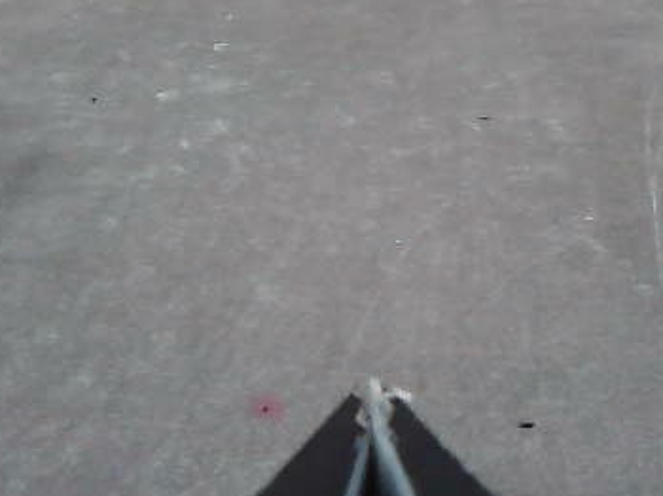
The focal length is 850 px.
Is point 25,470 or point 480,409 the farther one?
point 480,409

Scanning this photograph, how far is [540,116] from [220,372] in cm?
27.2

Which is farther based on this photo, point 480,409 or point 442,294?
point 442,294

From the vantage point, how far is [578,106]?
0.50 m

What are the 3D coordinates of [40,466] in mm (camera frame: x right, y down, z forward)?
(-91, 69, 275)

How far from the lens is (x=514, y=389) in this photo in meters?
0.30

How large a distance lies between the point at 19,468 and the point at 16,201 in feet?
0.55

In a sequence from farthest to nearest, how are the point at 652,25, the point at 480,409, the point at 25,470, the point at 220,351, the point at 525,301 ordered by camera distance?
the point at 652,25
the point at 525,301
the point at 220,351
the point at 480,409
the point at 25,470

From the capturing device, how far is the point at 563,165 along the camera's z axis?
44.2 centimetres

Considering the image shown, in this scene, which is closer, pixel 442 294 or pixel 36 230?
pixel 442 294

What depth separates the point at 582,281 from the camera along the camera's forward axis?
358mm

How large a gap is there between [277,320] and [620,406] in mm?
132

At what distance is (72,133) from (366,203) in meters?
0.17

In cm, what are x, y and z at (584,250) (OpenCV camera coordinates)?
(11.4, 0.1, 37.8)

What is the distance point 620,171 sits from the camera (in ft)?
1.44

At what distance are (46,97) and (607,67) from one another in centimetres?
35.0

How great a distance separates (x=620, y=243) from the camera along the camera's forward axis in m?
0.38

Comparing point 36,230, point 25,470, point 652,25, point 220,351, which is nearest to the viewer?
point 25,470

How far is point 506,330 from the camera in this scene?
13.05 inches

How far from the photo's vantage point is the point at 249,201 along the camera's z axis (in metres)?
0.41

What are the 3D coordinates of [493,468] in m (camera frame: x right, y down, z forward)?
(0.052, 0.071, 0.274)

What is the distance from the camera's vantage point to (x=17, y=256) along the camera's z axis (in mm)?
368

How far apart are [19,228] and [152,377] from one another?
0.12 metres
